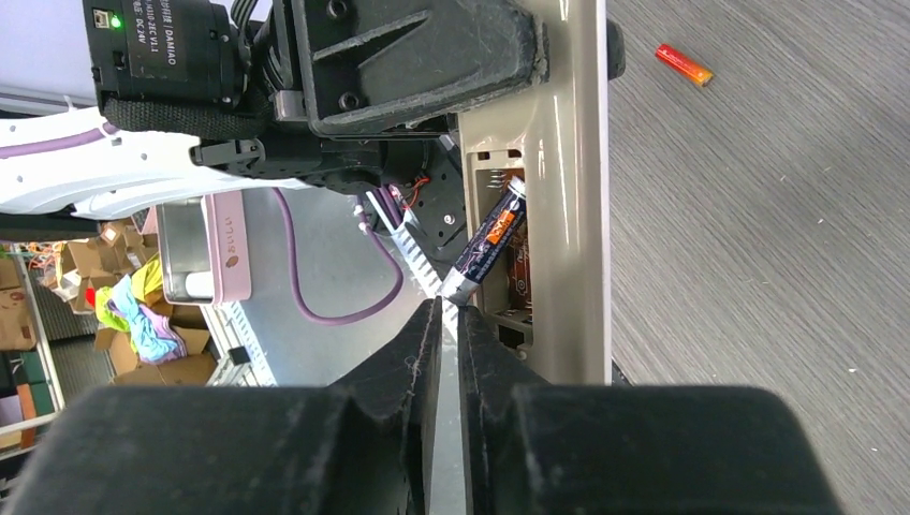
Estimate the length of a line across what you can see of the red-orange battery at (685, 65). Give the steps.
Real span ≈ 4.5 cm
Edges: (658, 47), (709, 81)
Span in the image = √((709 - 658)² + (81 - 47)²) = 61 px
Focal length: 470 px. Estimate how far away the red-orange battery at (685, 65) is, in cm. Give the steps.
Distance = focal length × real span / span in the image = 470 × 4.5 / 61 = 34.7 cm
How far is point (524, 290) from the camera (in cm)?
14.1
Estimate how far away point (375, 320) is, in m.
0.550
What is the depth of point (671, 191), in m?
0.342
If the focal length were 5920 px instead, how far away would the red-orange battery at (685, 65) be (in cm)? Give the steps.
Distance = focal length × real span / span in the image = 5920 × 4.5 / 61 = 436.7 cm
